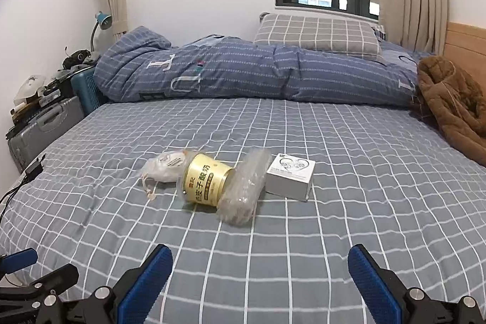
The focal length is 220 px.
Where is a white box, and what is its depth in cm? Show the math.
Pixel: (289, 174)
Edges: (267, 171), (312, 181)
Size in pixels = sqrt((312 - 267)**2 + (181 - 171)**2) = 46 px
Physical size ~ 7.4 cm
Distance from the camera = focal length * physical size / size in pixels = 220 * 7.4 / 46 = 35.4 cm
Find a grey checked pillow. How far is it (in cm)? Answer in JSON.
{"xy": [350, 37], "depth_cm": 77.5}
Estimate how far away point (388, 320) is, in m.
0.06
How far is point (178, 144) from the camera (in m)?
0.52
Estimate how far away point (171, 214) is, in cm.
33.5
